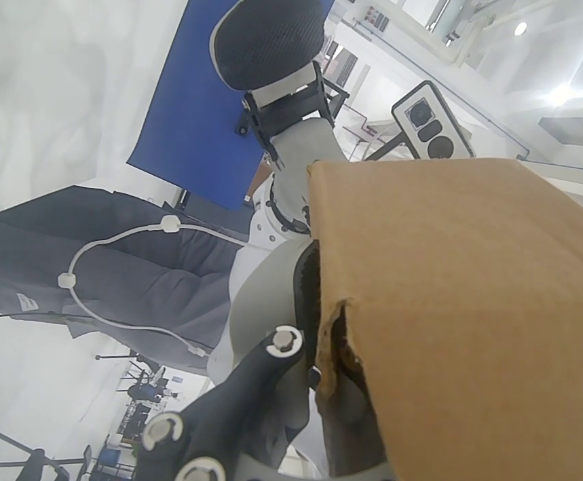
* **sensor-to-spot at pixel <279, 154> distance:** 0.21 m
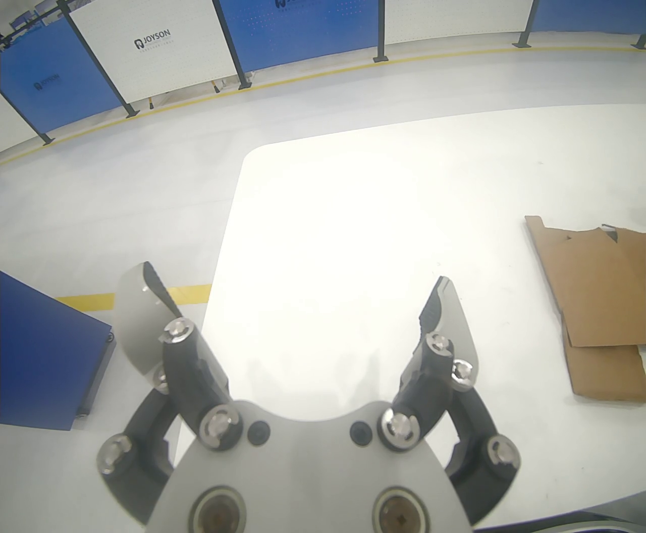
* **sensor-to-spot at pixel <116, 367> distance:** 0.99 m
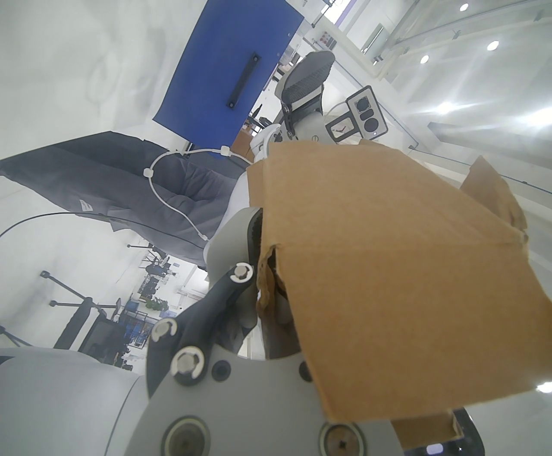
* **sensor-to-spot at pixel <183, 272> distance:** 4.71 m
